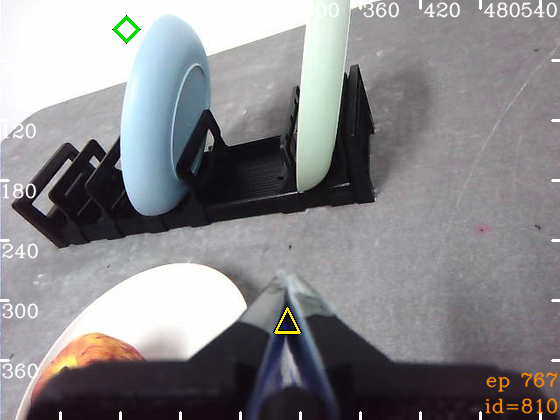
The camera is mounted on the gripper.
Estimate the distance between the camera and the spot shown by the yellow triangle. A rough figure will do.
~5 in.
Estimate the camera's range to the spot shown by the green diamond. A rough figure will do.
~32 in.
